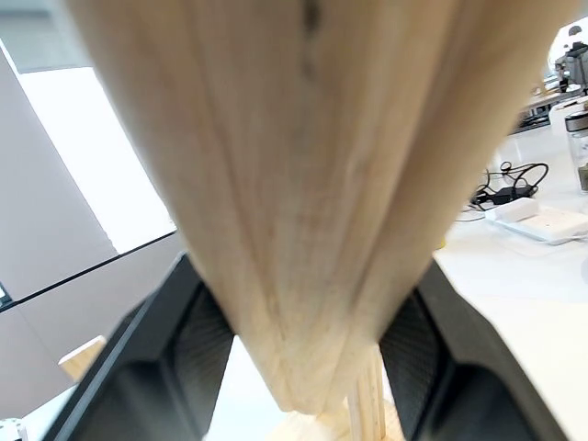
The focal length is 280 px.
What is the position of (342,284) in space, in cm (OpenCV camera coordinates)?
(1.0, 1.1, 6.1)

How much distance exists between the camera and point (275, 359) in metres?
0.089

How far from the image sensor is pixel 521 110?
0.043 metres

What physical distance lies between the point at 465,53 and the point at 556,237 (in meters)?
0.659

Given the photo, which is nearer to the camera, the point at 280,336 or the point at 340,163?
the point at 340,163

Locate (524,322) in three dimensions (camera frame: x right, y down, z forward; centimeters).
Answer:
(31.1, 12.3, 38.3)

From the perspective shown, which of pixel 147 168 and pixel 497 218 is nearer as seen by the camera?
pixel 147 168

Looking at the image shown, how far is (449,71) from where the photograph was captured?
1.56 inches

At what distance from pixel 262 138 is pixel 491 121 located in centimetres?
3.6

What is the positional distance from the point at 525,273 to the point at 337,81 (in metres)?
0.594

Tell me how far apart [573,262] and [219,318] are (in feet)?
2.019

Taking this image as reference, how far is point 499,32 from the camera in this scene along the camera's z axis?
0.037m

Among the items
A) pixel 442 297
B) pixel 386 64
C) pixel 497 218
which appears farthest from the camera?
pixel 497 218

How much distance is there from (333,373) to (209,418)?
43 mm

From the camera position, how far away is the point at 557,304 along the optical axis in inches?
15.35

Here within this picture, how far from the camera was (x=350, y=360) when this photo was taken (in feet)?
0.285

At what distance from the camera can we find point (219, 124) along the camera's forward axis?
0.043 meters

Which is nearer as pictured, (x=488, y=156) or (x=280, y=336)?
(x=488, y=156)

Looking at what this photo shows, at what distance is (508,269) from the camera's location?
508 millimetres

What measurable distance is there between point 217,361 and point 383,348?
0.141ft

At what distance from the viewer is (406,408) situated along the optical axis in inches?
2.60

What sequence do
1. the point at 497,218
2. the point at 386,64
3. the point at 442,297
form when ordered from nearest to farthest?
the point at 386,64
the point at 442,297
the point at 497,218

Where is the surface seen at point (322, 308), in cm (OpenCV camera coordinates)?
(0.6, 1.7, 6.5)
